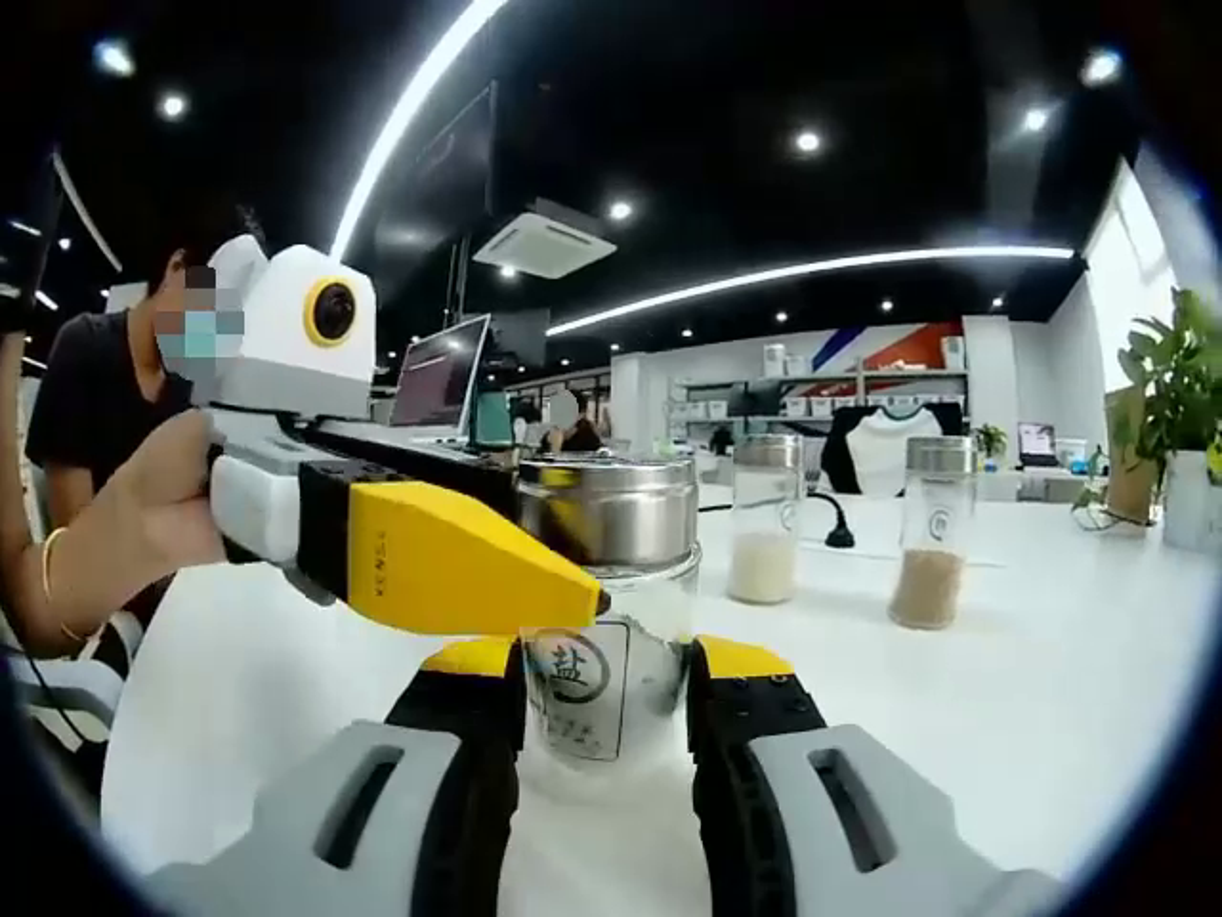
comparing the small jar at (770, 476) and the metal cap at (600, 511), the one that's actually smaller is the metal cap.
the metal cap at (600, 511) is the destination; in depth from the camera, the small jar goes closer
